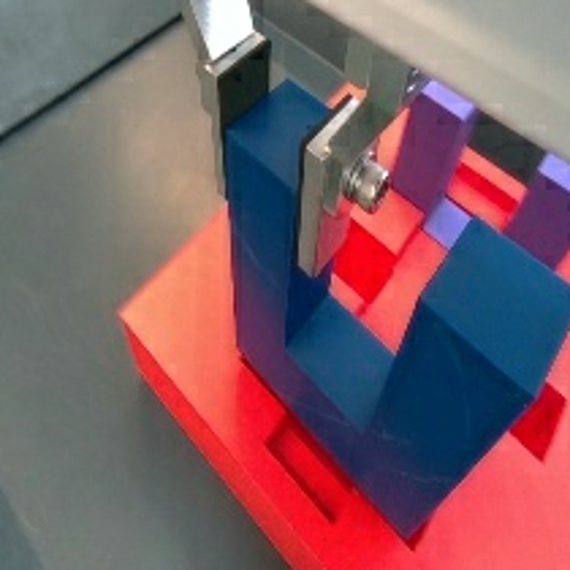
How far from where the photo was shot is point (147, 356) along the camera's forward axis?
22.5cm

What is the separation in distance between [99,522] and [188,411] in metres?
0.073

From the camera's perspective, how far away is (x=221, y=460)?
21.9 centimetres

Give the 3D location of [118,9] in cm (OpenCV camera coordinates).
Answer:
(-16.3, -20.3, 40.6)

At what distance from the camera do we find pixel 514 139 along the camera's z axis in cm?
35.4

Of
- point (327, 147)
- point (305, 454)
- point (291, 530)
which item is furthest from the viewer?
point (305, 454)

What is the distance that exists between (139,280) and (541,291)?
252mm

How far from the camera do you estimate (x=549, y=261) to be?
234 millimetres

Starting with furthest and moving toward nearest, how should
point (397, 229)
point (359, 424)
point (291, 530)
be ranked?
point (397, 229)
point (291, 530)
point (359, 424)

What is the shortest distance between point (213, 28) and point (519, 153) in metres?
0.310

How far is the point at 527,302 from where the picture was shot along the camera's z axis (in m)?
0.111

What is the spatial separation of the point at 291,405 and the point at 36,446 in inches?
6.33

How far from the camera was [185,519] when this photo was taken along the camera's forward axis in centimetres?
23.1

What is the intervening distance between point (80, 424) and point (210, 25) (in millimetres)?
203

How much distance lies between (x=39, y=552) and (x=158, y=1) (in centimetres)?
39.2

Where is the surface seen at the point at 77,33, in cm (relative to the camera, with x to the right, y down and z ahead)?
(-19.3, -17.6, 38.3)

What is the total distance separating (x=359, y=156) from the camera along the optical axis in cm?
11.2

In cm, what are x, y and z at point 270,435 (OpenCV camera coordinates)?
(-0.7, 5.4, 20.2)

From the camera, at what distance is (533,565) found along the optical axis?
0.609 feet

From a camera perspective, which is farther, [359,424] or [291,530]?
[291,530]

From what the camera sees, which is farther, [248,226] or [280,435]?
[280,435]

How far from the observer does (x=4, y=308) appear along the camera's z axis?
0.279 meters

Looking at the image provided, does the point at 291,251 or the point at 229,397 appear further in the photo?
the point at 229,397
